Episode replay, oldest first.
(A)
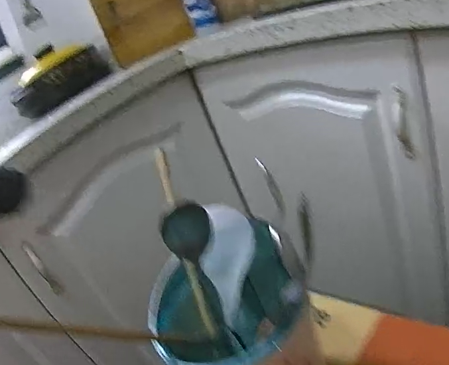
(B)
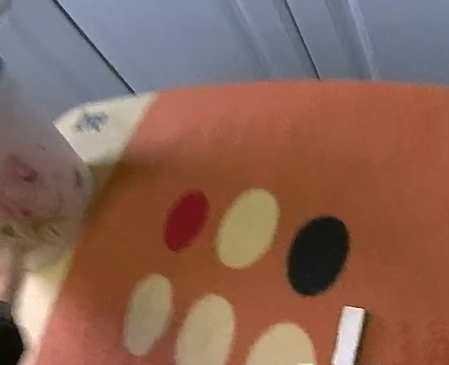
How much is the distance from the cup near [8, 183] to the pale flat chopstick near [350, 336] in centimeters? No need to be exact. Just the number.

21

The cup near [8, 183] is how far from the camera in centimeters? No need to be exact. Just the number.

22

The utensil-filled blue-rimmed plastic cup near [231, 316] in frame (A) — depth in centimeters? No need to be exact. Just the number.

31

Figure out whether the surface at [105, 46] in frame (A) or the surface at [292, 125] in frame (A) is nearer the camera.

surface at [292, 125] in frame (A)

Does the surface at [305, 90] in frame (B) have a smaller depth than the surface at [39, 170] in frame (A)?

yes

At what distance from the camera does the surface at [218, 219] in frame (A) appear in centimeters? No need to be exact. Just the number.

32

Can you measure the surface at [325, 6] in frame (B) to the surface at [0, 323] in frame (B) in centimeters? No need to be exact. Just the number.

50

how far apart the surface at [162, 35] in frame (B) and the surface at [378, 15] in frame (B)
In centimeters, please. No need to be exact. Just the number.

38

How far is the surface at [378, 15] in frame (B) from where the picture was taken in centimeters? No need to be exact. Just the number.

46

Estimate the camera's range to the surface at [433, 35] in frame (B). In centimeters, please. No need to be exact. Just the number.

44

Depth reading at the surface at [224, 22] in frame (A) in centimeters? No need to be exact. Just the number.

109

